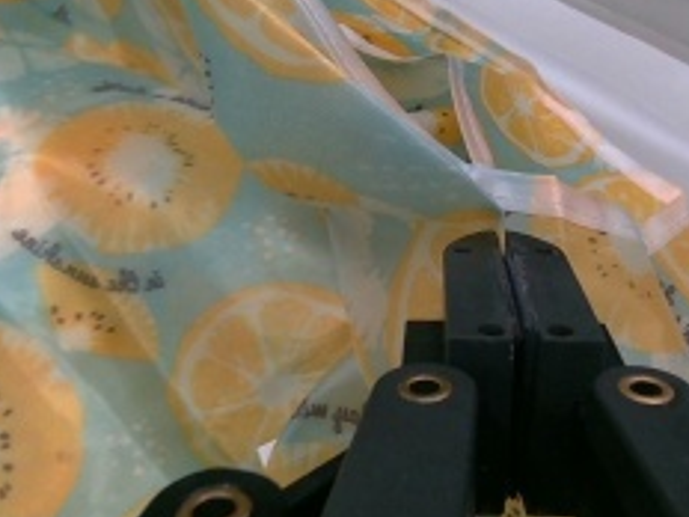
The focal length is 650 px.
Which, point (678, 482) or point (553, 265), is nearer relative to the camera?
point (678, 482)

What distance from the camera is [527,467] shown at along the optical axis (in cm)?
8.0

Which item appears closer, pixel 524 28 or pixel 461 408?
pixel 461 408

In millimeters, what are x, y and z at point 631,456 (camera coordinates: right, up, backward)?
(27, -19, -58)

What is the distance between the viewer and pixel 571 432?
0.077m

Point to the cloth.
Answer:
(114,176)

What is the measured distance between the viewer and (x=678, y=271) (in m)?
0.116

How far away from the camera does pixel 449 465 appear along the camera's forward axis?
59 millimetres

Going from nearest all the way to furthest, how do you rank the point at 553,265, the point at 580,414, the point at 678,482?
1. the point at 678,482
2. the point at 580,414
3. the point at 553,265

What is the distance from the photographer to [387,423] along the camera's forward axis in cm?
6.6

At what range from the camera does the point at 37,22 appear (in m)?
0.229

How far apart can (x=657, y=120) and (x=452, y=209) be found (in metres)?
0.204

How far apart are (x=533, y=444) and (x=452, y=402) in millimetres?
18

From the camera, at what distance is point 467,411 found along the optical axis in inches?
2.61

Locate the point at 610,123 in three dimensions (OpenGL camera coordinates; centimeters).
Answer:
(12.4, 6.3, -28.7)

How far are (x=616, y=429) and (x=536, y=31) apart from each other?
32.4 cm

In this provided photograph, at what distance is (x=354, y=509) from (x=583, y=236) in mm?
85

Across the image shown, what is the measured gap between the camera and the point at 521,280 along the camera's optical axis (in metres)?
0.092
